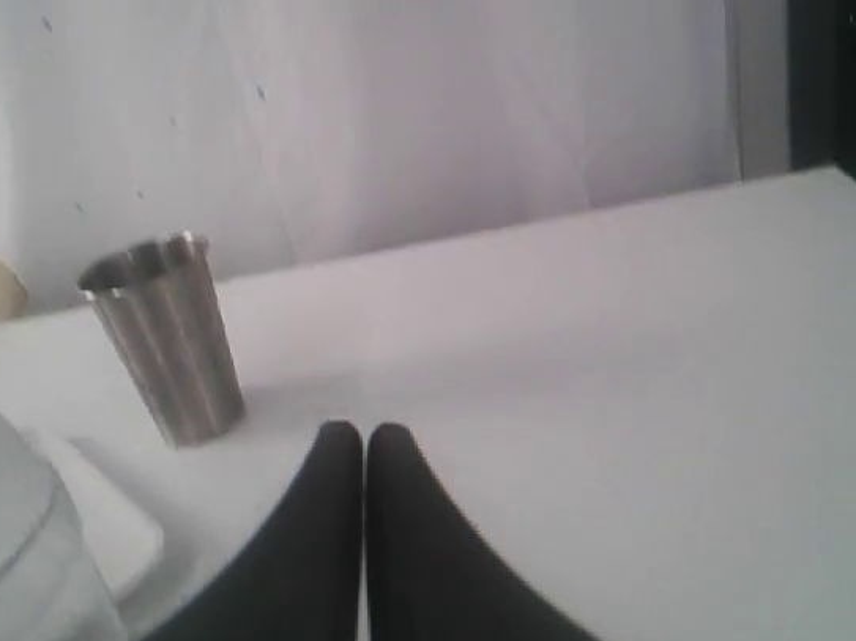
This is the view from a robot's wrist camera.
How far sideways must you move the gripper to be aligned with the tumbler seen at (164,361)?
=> 5 in left or so.
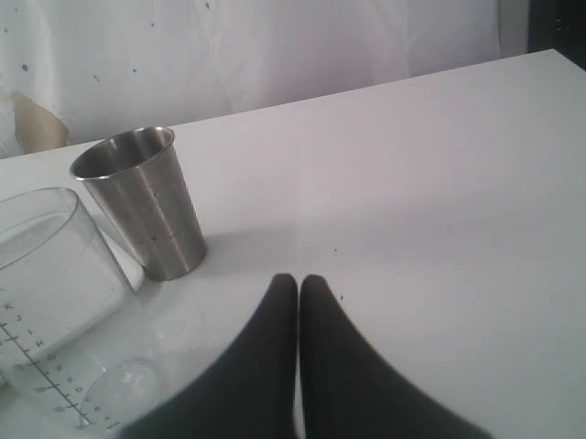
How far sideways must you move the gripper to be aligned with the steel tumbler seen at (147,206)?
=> 5 in left or so.
